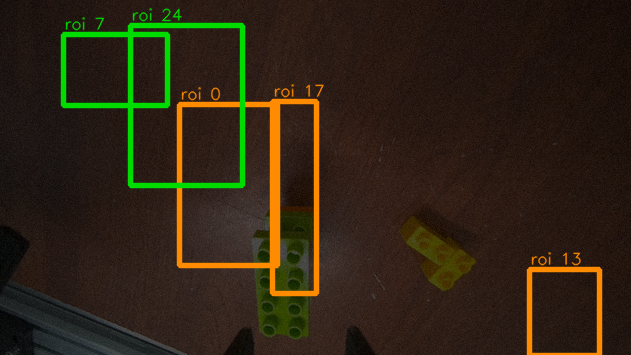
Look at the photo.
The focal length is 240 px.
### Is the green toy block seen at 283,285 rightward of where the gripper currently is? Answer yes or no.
No.

